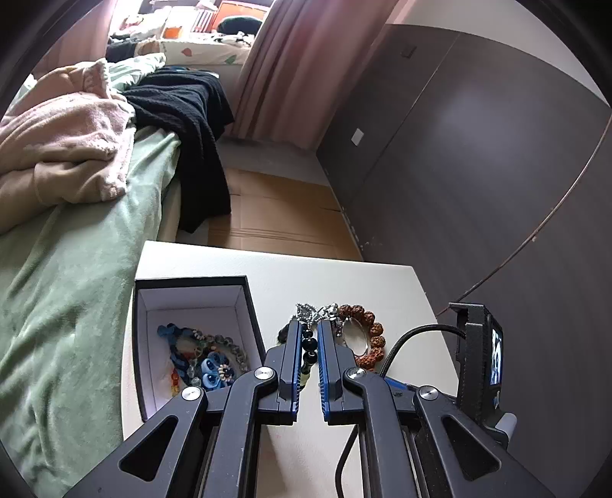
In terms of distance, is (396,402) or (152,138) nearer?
(396,402)

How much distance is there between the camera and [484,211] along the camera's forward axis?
1.789 ft

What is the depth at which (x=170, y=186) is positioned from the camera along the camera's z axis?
21.31 inches

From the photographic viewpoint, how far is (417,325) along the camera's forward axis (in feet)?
1.082

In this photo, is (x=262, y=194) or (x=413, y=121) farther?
(x=262, y=194)

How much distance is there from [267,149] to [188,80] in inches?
31.54

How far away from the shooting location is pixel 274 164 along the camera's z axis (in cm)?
133.0

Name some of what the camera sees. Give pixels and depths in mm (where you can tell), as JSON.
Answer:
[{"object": "dark wardrobe wall", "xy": [478, 172], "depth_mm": 554}, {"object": "green blanket", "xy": [69, 287]}, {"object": "black jewelry box", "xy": [245, 303], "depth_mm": 201}]

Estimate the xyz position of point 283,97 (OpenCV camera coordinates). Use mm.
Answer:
(-149, -1028, 1167)

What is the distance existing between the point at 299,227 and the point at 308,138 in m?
0.793

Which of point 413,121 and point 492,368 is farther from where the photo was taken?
point 413,121

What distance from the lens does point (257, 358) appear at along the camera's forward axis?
7.13 inches

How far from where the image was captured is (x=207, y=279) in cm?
19.0

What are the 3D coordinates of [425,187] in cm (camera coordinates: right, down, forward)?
(43.6, -29.2, 76.2)

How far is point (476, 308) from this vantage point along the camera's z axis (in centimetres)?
13.6

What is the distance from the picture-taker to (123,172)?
10.81 inches

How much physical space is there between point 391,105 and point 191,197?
3.236 feet

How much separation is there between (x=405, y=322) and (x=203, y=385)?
0.930 feet
